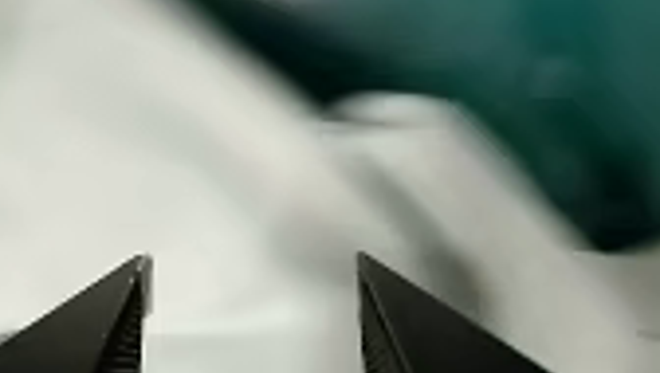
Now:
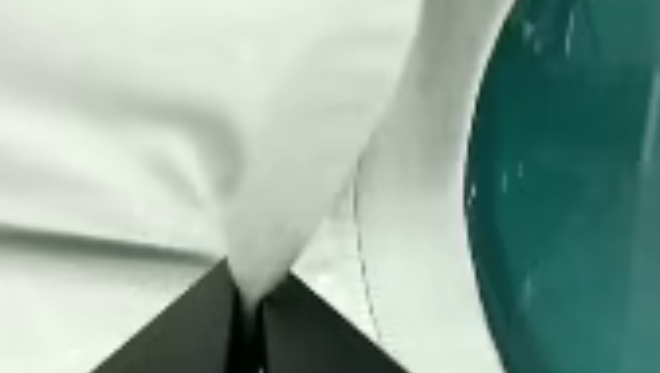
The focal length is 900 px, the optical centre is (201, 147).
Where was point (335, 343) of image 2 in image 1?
on the gripper
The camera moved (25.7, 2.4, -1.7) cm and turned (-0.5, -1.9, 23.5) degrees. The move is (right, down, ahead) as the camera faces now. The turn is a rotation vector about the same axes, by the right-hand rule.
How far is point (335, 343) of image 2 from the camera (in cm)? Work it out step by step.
In image 1: it moves with the camera, so can't triangulate
Depth: about 12.7 cm
